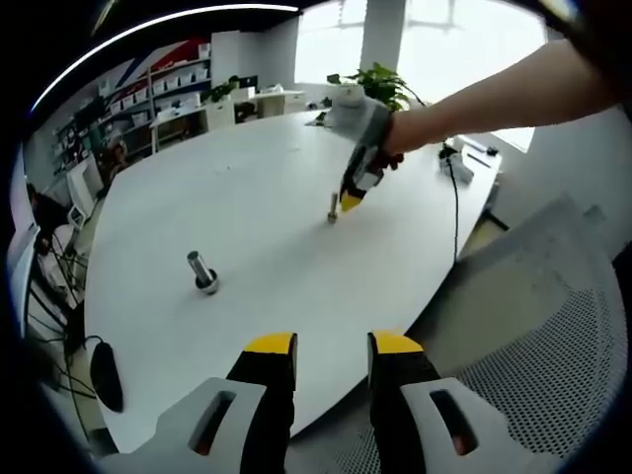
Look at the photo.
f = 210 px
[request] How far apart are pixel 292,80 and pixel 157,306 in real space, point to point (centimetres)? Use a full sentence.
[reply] Between pixel 292,80 and pixel 157,306, the distance is 448.1 cm.
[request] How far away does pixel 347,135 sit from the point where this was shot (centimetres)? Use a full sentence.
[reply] From where the picture was taken, pixel 347,135 is about 24.1 cm away.
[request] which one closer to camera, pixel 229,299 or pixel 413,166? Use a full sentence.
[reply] Comparing how far pixel 229,299 and pixel 413,166 are from the camera, the nearer is pixel 229,299.
